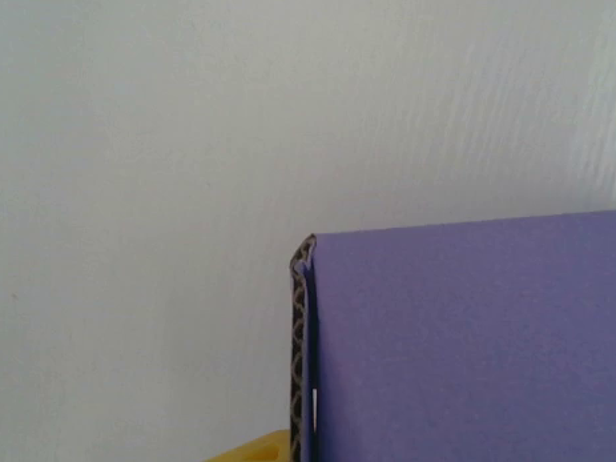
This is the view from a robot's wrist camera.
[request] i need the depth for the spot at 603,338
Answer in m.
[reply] 0.076 m
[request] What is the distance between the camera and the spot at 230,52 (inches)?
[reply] 7.5 in
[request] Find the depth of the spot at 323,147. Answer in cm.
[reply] 18.9 cm
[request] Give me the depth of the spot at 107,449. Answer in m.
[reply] 0.201 m
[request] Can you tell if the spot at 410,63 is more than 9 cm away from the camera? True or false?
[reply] true
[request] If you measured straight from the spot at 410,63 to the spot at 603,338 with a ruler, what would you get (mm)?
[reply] 132 mm
